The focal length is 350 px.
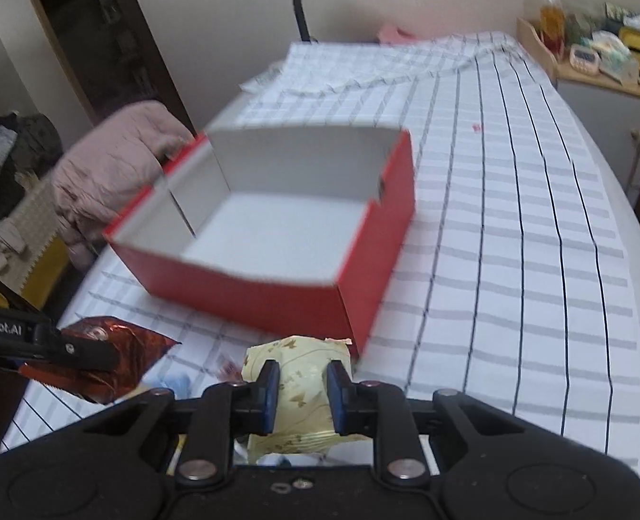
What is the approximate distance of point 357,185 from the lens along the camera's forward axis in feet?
1.40

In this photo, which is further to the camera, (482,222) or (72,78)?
(72,78)

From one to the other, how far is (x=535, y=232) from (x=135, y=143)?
1.15 metres

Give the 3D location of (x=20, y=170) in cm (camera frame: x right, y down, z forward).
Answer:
(-165.4, -54.1, 140.6)

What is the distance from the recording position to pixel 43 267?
1466 mm

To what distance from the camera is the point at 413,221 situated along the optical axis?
405 millimetres

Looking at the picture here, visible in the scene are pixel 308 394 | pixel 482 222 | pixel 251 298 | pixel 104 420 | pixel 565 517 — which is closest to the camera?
pixel 565 517

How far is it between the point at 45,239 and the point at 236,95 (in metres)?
1.28

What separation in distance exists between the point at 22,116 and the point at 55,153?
36.8cm

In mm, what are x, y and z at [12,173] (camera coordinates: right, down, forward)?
(-1722, -533, 1400)

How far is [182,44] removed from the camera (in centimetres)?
109.4

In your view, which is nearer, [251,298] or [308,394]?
[308,394]

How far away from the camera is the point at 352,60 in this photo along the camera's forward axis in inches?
32.92

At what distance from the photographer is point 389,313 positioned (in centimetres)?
32.9

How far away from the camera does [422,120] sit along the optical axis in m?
0.57

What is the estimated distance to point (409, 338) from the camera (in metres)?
0.31

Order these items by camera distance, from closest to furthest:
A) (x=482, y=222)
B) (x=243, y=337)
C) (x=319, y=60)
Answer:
(x=243, y=337), (x=482, y=222), (x=319, y=60)

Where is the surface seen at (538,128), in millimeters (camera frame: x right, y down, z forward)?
(379, -233, 499)

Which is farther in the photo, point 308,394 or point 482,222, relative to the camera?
point 482,222

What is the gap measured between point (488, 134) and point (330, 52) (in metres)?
0.56

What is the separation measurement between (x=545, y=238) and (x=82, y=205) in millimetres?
1205

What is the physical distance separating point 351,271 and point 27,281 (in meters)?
1.90

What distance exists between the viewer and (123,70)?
2780 millimetres
